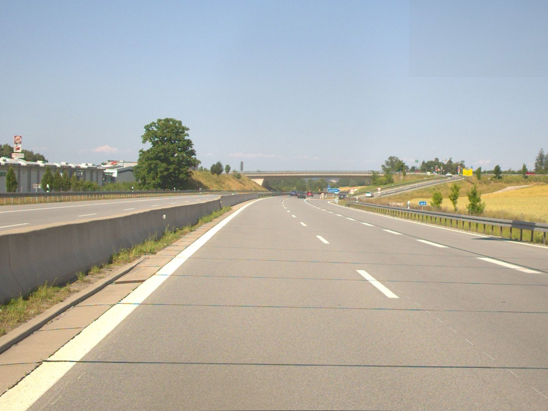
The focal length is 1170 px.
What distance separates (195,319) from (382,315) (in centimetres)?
237

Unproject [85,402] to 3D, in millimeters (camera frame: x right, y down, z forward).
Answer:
(-1329, 1384, 8309)

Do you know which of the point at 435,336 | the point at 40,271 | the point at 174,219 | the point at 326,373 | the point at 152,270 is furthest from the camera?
the point at 174,219

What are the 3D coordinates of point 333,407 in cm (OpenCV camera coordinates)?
(42, 142, 829)

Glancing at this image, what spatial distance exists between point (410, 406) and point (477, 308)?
7.57 meters

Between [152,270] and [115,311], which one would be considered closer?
[115,311]

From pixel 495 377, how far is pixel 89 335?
14.3 ft

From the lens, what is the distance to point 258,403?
334 inches

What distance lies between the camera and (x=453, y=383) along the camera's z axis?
937 cm

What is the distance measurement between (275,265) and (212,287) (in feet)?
18.3

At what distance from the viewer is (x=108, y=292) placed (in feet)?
56.8

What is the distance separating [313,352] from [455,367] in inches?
57.4

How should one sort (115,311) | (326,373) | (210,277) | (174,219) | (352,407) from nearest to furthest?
(352,407), (326,373), (115,311), (210,277), (174,219)

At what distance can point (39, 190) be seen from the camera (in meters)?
77.1

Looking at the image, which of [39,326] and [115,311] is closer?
[39,326]

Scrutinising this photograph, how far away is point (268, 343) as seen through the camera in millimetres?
11704

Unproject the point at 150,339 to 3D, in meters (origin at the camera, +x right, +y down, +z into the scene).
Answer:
(-1.24, 1.34, 11.81)

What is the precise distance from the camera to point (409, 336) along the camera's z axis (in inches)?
489

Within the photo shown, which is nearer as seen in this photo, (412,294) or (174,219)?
(412,294)

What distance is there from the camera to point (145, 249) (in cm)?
2555

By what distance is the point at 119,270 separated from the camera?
2080 cm

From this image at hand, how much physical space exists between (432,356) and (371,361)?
747mm

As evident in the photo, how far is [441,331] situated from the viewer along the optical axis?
42.6ft
